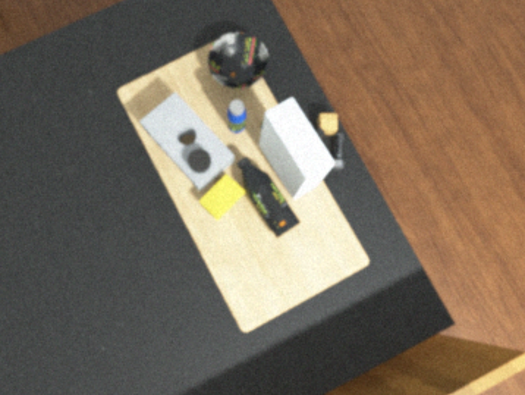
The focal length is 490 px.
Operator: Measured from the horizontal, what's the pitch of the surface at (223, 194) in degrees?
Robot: 0 degrees.
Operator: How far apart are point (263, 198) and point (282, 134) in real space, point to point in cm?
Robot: 18 cm.
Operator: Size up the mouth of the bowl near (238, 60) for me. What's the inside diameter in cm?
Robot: 13 cm.
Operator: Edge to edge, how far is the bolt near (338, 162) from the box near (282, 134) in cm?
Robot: 5 cm.
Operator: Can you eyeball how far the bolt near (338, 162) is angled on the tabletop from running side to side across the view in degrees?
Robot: 85 degrees.
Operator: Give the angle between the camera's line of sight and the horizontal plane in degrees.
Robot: 79 degrees.
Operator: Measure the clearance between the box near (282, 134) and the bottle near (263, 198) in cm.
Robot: 2 cm.
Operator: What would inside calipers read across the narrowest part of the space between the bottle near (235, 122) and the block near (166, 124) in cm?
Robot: 4 cm.
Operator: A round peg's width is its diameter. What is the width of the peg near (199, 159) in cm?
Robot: 5 cm.
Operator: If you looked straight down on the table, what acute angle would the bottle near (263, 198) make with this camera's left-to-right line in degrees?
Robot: 57 degrees.
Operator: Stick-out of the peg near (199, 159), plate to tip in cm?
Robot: 2 cm.
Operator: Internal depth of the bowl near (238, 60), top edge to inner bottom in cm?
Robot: 4 cm.
